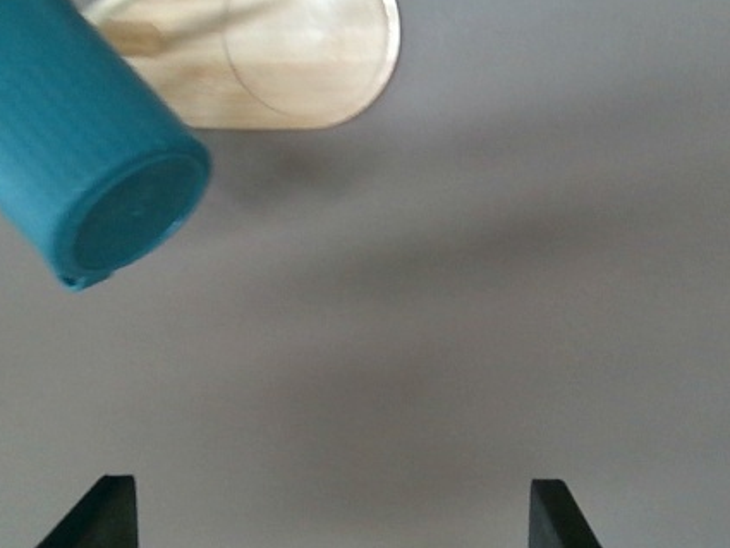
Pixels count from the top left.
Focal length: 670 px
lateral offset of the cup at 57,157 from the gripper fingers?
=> Left by 11.0 centimetres.
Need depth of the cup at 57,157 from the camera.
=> 24.9 centimetres.
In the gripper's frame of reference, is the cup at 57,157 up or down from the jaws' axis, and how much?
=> Up by 8.5 centimetres.
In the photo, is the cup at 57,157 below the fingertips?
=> No.
